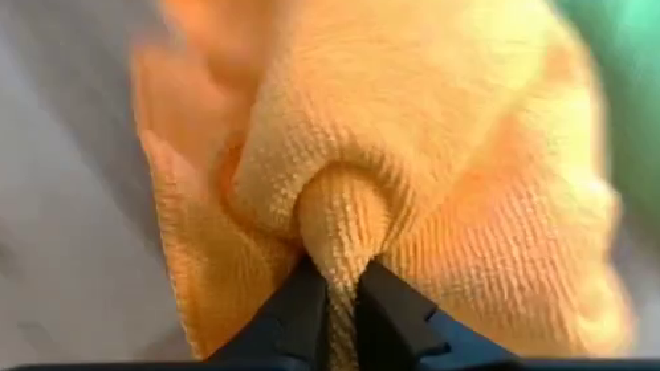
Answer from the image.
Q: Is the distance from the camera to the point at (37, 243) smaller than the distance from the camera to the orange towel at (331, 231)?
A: No.
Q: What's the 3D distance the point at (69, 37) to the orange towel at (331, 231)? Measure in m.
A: 0.137 m.
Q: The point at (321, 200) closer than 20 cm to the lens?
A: Yes.
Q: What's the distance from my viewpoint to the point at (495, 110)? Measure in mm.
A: 113 mm.
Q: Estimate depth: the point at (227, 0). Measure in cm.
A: 13.1 cm.
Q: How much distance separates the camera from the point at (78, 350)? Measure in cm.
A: 16.5 cm.
